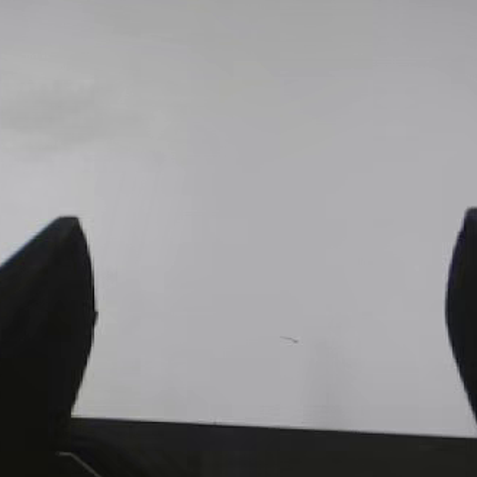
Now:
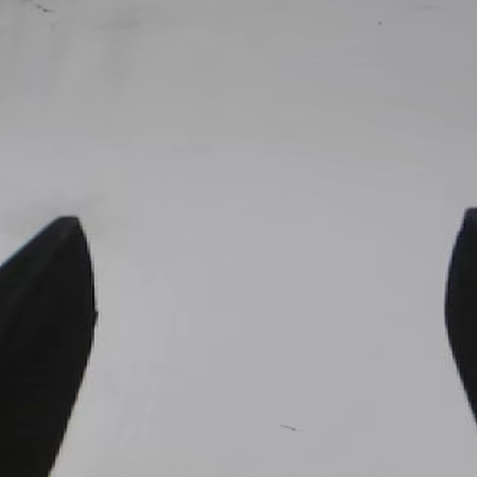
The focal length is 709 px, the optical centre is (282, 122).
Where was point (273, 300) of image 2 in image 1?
[283, 209]
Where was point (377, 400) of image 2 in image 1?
[381, 315]
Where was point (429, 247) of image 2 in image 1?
[449, 159]
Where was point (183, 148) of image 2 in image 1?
[193, 37]
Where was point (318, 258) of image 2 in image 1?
[331, 166]
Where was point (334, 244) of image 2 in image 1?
[349, 151]
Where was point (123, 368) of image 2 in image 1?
[131, 272]
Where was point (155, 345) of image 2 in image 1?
[162, 250]
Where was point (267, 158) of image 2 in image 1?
[284, 52]
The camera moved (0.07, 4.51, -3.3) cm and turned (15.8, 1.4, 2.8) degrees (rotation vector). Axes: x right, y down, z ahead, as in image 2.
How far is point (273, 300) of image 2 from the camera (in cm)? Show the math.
Match in image 1: (283, 209)
Lens distortion: small
Corrected for the turn = (283, 209) rotated by (-15.8, -1.4, -2.8) degrees = (275, 420)
Parallax in y = 420 - 300 = 120 px
Pixels from centre = 420 - 122 = 298 px
Depth = (focal length * move down - pixels from centre * move ahead) / parallax = (709 * 4.51 - 298 * (-3.3)) / 120 = (3197.59 - (-983.4)) / 120 = 4180.99 / 120 = 34.8 cm
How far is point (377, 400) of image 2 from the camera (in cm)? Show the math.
Match in image 1: (381, 315)
Lens distortion: small
Corrected for the turn = (381, 315) rotated by (-15.8, -1.4, -2.8) degrees = (390, 542)
Parallax in y = 542 - 400 = 142 px
Pixels from centre = 542 - 122 = 420 px
Depth = (focal length * move down - pixels from centre * move ahead) / parallax = (709 * 4.51 - 420 * (-3.3)) / 142 = (3197.59 - (-1386)) / 142 = 4583.59 / 142 = 32.3 cm
